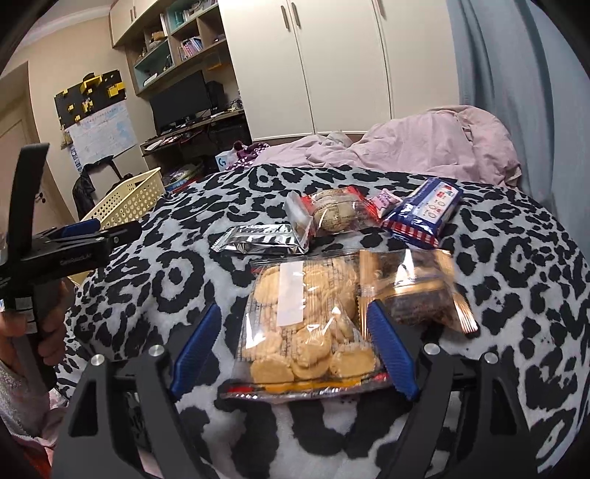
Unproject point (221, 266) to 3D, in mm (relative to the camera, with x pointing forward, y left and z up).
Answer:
(203, 68, -22)

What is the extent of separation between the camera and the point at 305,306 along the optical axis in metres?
0.121

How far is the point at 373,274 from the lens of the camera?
12.6cm

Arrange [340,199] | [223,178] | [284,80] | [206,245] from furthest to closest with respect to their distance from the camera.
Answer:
[284,80]
[223,178]
[206,245]
[340,199]

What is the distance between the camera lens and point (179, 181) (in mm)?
1661

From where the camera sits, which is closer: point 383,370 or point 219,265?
point 383,370

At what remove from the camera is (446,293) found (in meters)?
0.106

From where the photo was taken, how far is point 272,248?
0.199 meters

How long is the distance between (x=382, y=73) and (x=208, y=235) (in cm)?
118.1

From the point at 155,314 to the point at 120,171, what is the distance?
240.6 cm

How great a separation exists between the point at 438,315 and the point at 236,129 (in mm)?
1599

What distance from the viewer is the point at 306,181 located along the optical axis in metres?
0.303

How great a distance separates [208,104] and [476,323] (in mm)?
2016

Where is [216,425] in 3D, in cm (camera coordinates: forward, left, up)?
(9.5, 4.6, -10.8)

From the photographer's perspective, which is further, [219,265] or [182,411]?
[219,265]

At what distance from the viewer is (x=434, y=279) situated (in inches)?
4.43

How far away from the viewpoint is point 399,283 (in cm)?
11.7
